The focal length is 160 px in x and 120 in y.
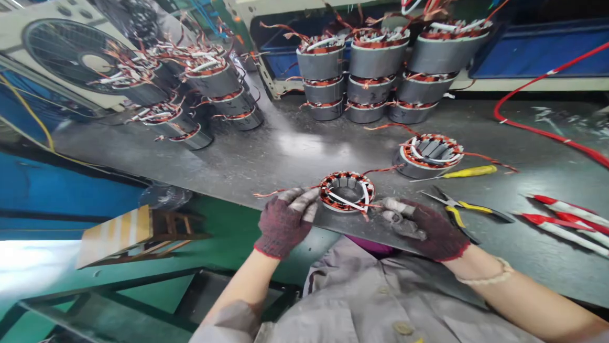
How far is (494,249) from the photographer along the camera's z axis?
0.288 meters

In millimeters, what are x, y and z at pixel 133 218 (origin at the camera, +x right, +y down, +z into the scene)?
(-941, 341, 934)

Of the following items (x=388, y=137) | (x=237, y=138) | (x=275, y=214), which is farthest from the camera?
(x=237, y=138)

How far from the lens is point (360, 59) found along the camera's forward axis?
0.368 meters

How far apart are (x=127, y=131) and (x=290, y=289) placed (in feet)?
4.256

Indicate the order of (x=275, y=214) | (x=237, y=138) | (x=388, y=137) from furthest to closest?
1. (x=237, y=138)
2. (x=388, y=137)
3. (x=275, y=214)

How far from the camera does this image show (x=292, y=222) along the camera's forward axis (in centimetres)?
25.1

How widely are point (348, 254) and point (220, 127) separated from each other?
749mm

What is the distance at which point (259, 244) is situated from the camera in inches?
10.84

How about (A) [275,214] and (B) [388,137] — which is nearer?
(A) [275,214]

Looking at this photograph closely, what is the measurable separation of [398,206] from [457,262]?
0.419 ft

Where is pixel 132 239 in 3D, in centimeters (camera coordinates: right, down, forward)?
(-85.2, 44.8, 83.9)

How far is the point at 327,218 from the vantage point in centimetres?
39.1

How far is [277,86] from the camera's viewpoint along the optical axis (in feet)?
2.172

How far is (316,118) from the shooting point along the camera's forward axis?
22.72 inches

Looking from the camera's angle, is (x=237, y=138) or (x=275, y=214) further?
(x=237, y=138)

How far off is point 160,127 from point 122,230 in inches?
34.51

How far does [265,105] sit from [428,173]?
67.6 cm

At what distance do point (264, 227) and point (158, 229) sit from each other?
1107 mm

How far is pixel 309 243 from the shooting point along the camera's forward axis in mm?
1028

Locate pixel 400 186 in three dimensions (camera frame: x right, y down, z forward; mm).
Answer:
(238, 48, 395)

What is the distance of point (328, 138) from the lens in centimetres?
54.7
